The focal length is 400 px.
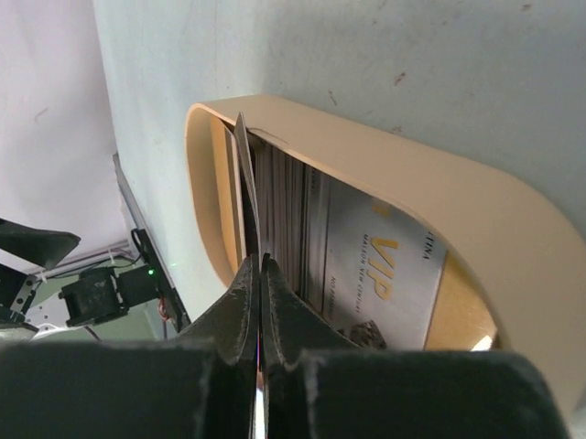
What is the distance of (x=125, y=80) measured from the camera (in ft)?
1.676

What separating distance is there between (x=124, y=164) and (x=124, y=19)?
1.090ft

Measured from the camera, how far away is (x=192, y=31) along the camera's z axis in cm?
27.2

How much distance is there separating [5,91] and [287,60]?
667mm

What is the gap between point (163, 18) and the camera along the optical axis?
1.043 feet

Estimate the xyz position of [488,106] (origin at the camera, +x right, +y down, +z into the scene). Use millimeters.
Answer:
(53, -31, 112)

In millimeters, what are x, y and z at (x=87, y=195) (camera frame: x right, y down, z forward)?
(-462, -55, 854)

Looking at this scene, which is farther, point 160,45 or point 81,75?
point 81,75

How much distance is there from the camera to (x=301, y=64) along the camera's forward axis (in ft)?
0.583

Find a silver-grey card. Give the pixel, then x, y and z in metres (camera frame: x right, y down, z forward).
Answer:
[373,252], at (0.030, 0.013, 0.155)

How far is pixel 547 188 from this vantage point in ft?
0.344

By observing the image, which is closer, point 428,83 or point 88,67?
point 428,83

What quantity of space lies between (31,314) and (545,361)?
0.673 m

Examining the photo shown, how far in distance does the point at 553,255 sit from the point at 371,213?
65 millimetres

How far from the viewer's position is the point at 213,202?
0.727ft

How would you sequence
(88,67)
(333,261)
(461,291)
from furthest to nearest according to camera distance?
(88,67) → (333,261) → (461,291)

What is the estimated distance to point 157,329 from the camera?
1017mm

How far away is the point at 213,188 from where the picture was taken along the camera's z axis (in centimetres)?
21.8

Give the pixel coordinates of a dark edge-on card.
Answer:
(247, 192)
